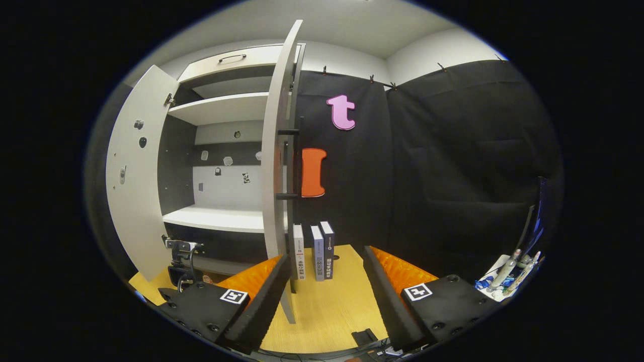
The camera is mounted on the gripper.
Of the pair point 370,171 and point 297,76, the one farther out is point 370,171.
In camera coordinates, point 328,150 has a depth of 91cm.
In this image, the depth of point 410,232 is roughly 88cm.
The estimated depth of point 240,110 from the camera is 50cm.
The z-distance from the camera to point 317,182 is 90cm.
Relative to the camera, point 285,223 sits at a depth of 42cm.
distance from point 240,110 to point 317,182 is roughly 58cm
